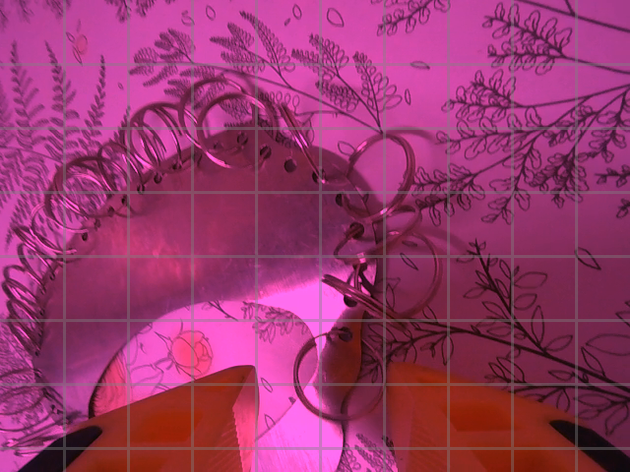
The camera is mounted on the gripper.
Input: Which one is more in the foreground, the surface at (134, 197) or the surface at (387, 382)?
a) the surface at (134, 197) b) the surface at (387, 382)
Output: b
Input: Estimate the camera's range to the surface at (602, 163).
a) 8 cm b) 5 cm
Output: a
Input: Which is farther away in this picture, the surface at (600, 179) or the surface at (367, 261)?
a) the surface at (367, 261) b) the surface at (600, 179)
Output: a
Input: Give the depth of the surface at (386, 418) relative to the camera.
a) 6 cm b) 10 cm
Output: b
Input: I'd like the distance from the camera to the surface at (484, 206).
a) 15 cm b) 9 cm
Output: b
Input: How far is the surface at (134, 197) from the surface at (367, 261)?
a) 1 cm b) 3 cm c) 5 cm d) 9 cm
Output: d
